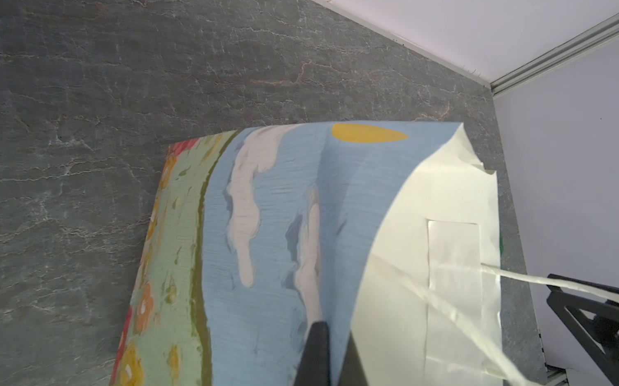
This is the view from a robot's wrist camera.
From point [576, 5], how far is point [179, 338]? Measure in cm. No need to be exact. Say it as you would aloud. Eighty-six centimetres
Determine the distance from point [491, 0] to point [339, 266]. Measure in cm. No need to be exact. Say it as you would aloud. Sixty-nine centimetres
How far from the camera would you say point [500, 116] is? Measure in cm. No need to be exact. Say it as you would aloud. Seventy-seven centimetres
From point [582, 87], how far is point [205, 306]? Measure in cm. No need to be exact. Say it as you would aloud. Ninety centimetres
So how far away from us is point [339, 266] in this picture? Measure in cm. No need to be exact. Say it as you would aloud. Nine centimetres
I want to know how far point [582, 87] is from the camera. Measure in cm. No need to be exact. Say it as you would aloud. Sixty-two centimetres
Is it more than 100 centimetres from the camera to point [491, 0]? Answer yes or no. No
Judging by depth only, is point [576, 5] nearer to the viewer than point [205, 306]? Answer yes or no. No
